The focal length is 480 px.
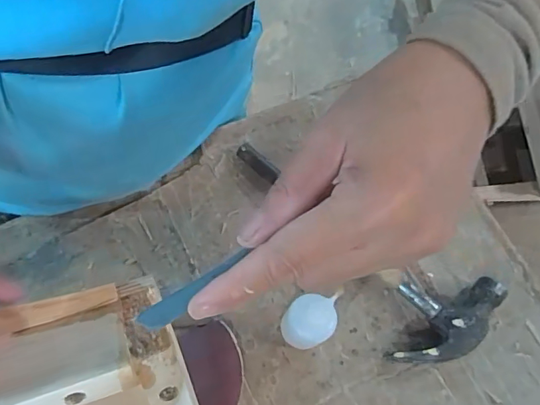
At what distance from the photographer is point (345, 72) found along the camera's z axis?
150.6 cm

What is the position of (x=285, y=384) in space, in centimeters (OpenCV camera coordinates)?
(1.1, 13.6, 34.6)

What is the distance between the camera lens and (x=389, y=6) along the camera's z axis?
1.676m

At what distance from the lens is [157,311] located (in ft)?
0.657

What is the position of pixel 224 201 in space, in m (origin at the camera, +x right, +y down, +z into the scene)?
(-0.039, 0.000, 0.399)

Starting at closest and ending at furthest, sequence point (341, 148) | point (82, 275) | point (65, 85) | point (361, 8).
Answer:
point (341, 148) < point (65, 85) < point (82, 275) < point (361, 8)

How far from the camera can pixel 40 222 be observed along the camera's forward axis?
0.383 meters

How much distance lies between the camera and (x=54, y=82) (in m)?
0.277

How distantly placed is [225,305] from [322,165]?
68 mm

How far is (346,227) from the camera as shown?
0.559 ft

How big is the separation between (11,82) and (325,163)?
7.55 inches

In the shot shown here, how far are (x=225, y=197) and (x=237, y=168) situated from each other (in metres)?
0.029

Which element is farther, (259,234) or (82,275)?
(82,275)

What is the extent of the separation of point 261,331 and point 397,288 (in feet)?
0.365

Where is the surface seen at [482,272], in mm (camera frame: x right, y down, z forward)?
(172, 58, 397)

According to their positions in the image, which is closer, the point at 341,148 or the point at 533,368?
the point at 341,148

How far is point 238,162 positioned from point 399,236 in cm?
25.6

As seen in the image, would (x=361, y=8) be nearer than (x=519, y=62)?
No

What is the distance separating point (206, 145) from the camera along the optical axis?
415 millimetres

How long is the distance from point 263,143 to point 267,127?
0.016 m

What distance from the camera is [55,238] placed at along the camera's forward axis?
14.82 inches

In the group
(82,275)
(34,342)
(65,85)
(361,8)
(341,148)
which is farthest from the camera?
(361,8)

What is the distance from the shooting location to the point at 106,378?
20.7 centimetres
